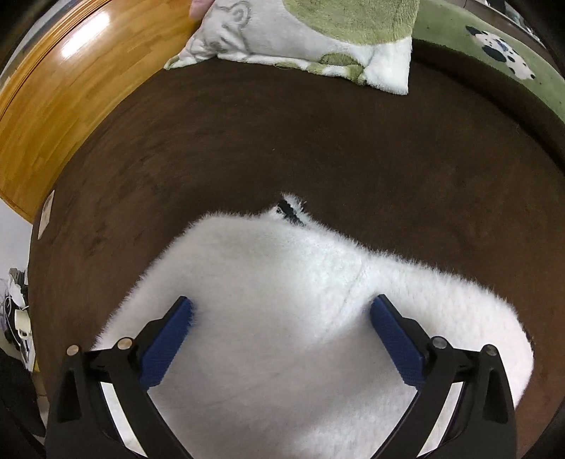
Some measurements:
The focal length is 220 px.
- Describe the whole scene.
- A black two-fingered gripper is positioned over a fluffy white item lying on a dark brown surface. Behind it are a folded white and green fabric and a green item with a panda picture on it. A shiny wooden panel curves along the upper left, with some cords visible at the lower left edge.
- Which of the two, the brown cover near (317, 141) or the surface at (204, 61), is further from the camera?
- The surface at (204, 61).
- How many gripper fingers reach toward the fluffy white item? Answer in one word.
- Two
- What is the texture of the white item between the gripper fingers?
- It has a soft, fluffy, fur-like texture.
